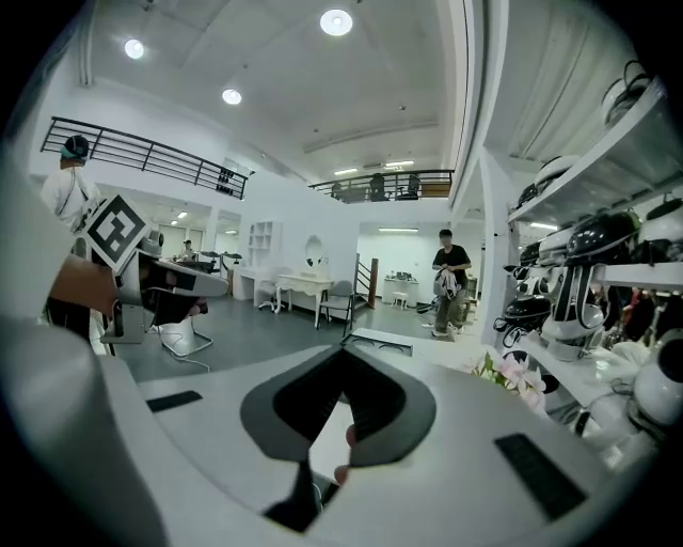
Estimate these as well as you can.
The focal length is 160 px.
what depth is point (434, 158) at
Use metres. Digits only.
5.62
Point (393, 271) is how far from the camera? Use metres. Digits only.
4.97
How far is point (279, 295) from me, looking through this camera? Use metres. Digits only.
2.92
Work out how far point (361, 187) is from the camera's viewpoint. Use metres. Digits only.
4.61
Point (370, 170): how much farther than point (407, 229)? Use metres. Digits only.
2.34
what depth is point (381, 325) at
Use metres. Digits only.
2.98
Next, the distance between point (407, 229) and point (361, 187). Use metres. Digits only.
1.87
